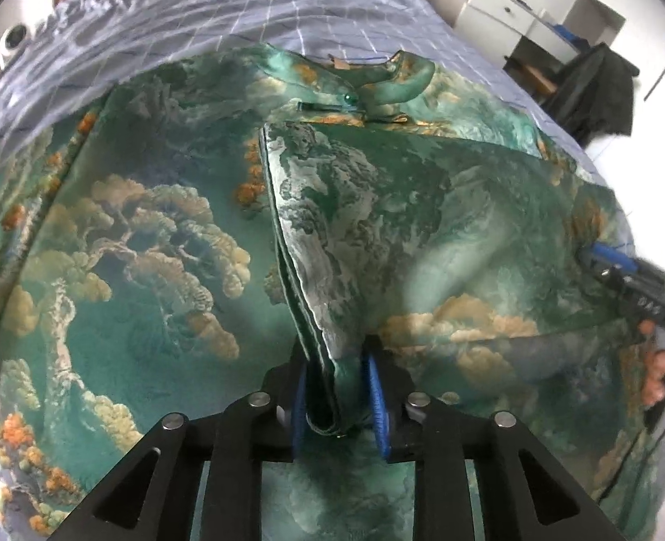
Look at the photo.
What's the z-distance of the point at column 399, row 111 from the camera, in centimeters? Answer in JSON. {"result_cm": 20.5}
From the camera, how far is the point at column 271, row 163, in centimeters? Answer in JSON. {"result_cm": 11.3}
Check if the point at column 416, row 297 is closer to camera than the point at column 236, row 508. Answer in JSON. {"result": false}
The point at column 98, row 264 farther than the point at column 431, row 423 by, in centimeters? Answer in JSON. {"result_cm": 4.2}
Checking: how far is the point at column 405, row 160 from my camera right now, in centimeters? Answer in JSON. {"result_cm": 13.9}
